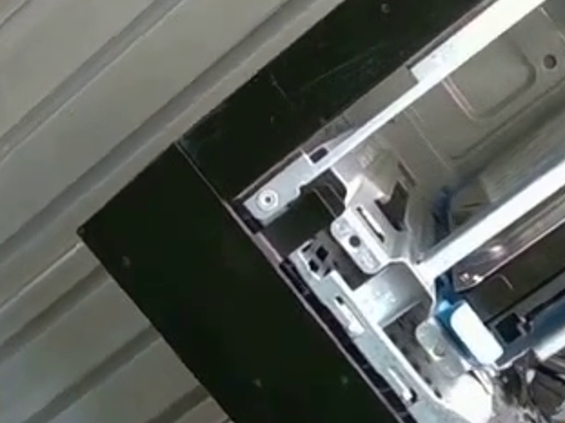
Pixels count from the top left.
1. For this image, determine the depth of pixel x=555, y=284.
Roughly 0.184 meters from the viewpoint.
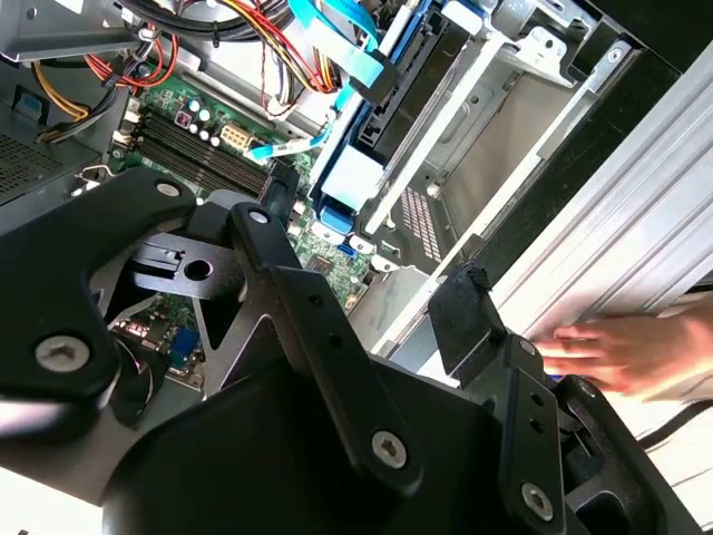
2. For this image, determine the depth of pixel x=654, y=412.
Roughly 0.506 meters from the viewpoint.
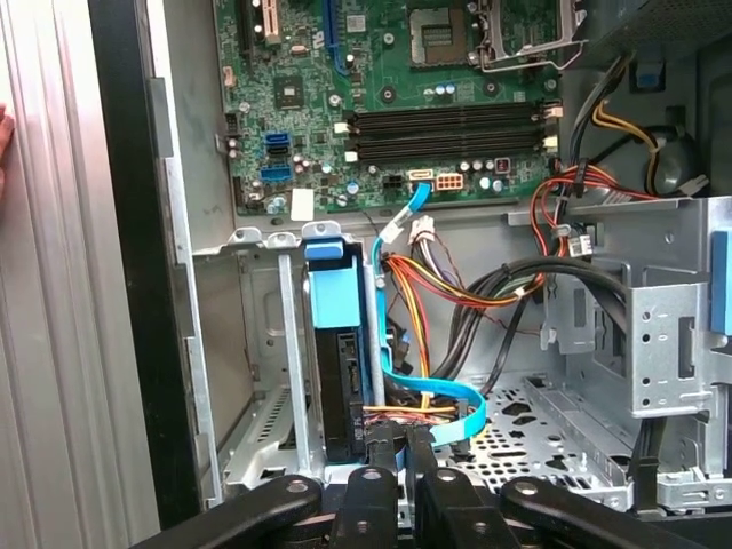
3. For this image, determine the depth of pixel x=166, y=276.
Roughly 0.190 meters from the viewpoint.
